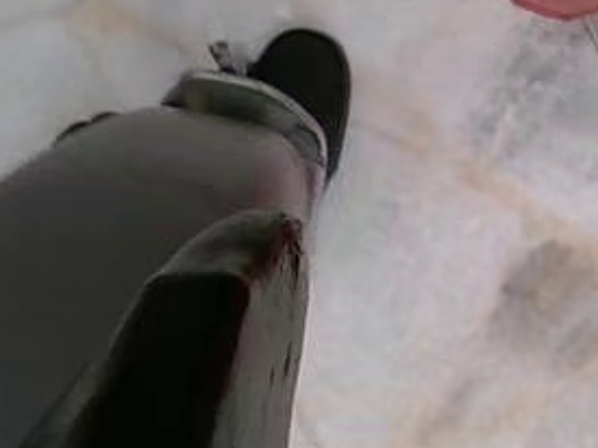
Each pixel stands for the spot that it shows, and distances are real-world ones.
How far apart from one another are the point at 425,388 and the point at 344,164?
0.180 meters

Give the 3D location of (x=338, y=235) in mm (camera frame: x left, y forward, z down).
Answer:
(-30, 649, 9)

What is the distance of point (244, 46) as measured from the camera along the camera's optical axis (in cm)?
62.7

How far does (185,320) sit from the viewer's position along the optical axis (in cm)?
7.3

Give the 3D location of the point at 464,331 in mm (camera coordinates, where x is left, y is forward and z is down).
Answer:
(-124, 653, 80)

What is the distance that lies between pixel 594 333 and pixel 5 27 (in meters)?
0.482

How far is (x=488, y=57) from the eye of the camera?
60.8cm

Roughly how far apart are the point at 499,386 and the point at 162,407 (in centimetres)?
62.5

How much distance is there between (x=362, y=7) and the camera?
61.1 cm

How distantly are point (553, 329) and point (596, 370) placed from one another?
0.046 meters

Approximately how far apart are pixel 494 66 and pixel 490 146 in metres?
0.057

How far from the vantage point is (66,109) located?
0.651 m

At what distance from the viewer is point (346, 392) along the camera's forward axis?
0.675m

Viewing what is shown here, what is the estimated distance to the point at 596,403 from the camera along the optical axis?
2.140ft

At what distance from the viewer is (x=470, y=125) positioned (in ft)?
2.032

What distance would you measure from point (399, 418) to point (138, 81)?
316 millimetres

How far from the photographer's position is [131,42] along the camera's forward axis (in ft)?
2.085

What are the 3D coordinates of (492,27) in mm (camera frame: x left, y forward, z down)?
(-136, 603, -138)
